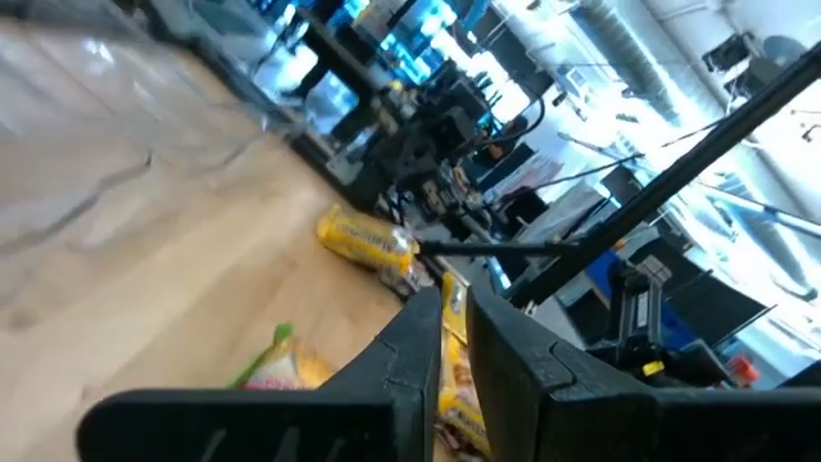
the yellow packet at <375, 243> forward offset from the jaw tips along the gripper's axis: 419 millimetres
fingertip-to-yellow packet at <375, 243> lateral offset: 63 millimetres left
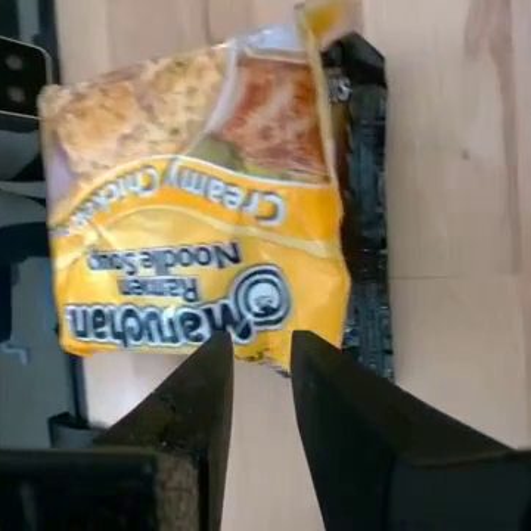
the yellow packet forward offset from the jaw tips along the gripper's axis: 48 millimetres
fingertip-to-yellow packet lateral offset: 15 millimetres left
